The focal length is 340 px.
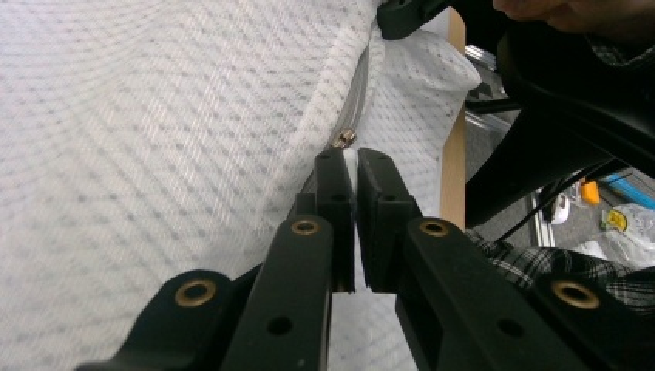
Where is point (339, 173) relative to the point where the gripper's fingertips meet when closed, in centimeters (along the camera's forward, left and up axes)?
(-0.9, 0.6, 0.6)

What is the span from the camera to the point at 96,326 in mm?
115

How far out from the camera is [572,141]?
31.0 centimetres

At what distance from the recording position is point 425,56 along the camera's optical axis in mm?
214

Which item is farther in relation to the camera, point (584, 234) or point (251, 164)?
point (584, 234)

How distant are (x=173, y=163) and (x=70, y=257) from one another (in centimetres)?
5.0

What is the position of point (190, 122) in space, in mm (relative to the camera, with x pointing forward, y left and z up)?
(150, 61, 28)

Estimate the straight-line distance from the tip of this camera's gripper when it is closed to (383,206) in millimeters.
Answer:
29

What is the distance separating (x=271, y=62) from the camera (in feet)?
0.572

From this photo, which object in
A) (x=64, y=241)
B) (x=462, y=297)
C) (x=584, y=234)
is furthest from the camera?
(x=584, y=234)

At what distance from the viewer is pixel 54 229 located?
12.2 cm

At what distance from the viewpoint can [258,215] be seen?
0.145m

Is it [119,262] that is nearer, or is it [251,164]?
[119,262]

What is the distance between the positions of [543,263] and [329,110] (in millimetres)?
242

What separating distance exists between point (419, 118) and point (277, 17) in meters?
0.103

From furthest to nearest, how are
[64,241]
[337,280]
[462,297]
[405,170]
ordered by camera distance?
[405,170]
[64,241]
[337,280]
[462,297]

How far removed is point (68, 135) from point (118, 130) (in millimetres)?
19

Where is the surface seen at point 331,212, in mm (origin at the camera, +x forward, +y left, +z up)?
(87, -1, -7)

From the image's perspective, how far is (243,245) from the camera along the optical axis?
0.452 feet

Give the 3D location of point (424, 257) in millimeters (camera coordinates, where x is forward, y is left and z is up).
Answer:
(67, -19, -14)

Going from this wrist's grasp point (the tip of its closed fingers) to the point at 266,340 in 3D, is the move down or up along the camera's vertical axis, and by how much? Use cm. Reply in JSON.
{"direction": "down", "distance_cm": 2.1}

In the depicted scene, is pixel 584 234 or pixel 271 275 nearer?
pixel 271 275

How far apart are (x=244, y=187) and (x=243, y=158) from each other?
1.5 cm

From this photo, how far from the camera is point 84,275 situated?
0.119 m

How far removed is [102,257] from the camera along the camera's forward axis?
12.4cm

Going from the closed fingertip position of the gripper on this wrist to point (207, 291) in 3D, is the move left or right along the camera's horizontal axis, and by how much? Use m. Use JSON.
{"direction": "left", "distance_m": 0.031}

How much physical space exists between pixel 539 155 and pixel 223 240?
33.5cm
